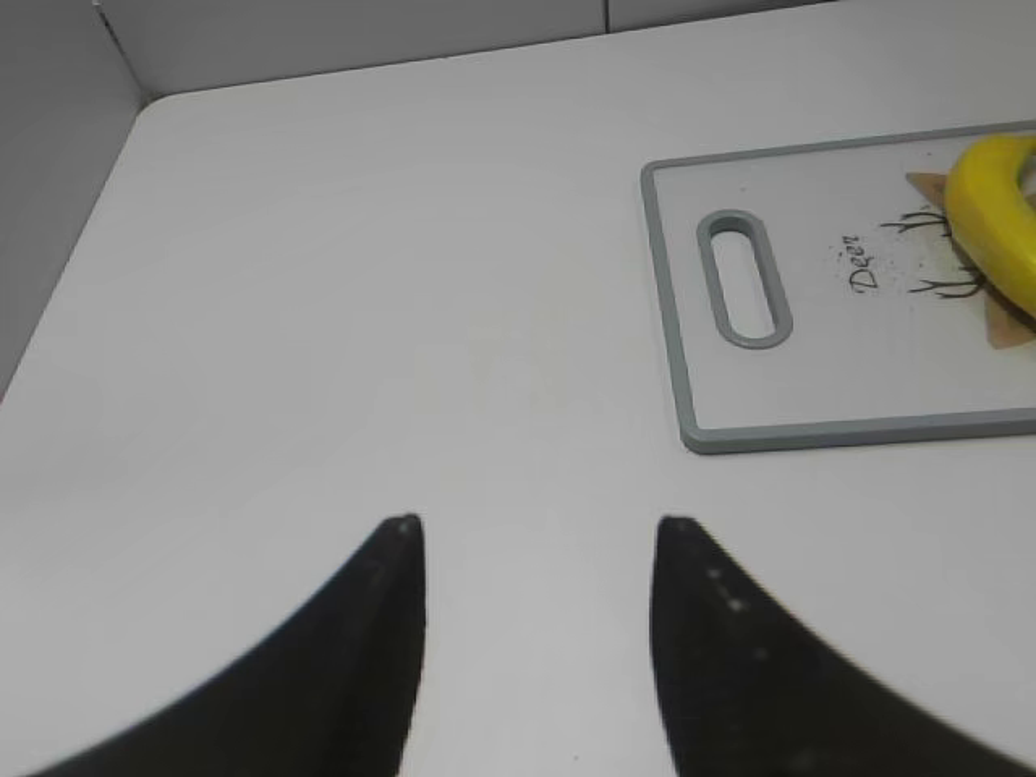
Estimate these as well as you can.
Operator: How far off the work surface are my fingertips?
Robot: 228 mm
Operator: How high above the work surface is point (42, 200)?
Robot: 39 mm
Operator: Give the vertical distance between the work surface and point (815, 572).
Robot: 0 mm
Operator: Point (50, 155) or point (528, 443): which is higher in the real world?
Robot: point (50, 155)
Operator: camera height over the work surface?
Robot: 341 mm
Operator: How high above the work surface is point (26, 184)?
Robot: 56 mm
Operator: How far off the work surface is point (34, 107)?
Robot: 79 mm
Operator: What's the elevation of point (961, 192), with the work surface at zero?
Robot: 31 mm
